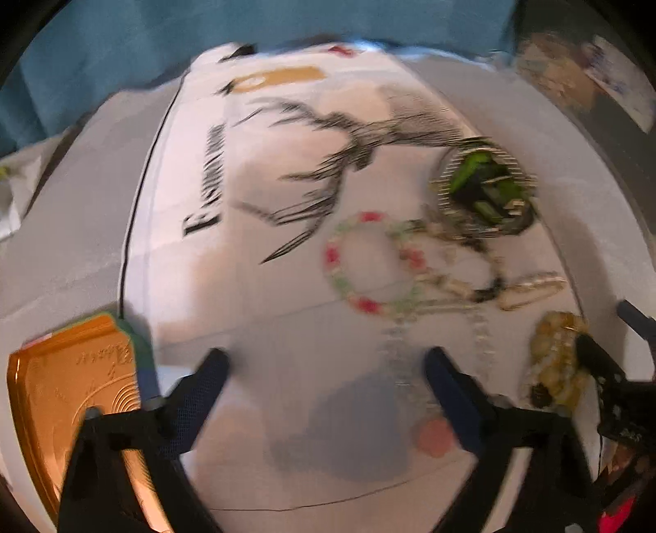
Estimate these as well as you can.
> Find which of the printed cloth at [254, 287] and point [435, 100] lies farther from the camera. Return JSON.
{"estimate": "point [435, 100]"}
> Please report the distance between the lens and point [282, 364]. Use centimeters. Return JSON.
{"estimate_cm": 11.2}
